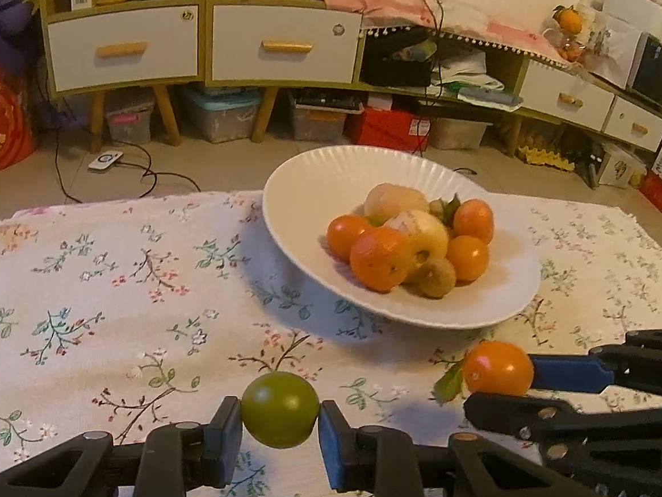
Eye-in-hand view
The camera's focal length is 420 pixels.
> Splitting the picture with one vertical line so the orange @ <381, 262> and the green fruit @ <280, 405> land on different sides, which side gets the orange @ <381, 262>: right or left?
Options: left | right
right
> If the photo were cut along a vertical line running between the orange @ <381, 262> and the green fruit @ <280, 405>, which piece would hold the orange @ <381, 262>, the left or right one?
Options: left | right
right
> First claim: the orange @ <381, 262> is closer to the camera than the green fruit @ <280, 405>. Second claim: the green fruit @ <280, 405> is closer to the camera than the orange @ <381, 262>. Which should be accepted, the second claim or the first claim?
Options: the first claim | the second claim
the second claim
